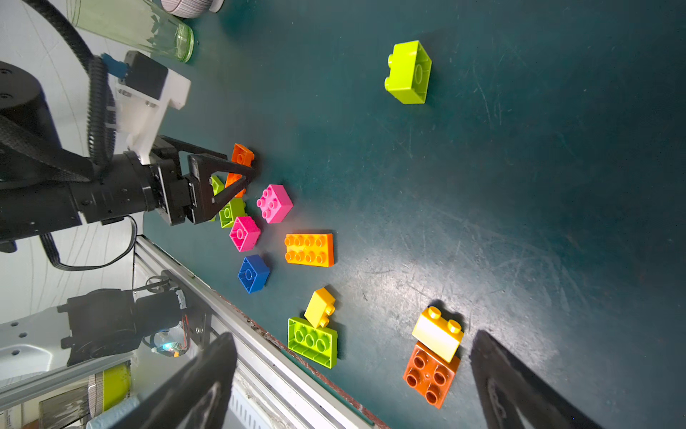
In a depth visualization where nearer surfaces are drawn brighter, which would appear brighter, the magenta square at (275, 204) or the orange brick at (430, 374)? -> the orange brick
Suppose a straight sweep across the picture passes the orange brick at (430, 374) and then the magenta square. Does it end on the right or left side? -> left
Between the claim that the lime green brick at (406, 84) is further left than the magenta square and the claim that the magenta square is further left than the lime green brick at (406, 84), which is mistaken, the first claim or the second claim? -> the first claim
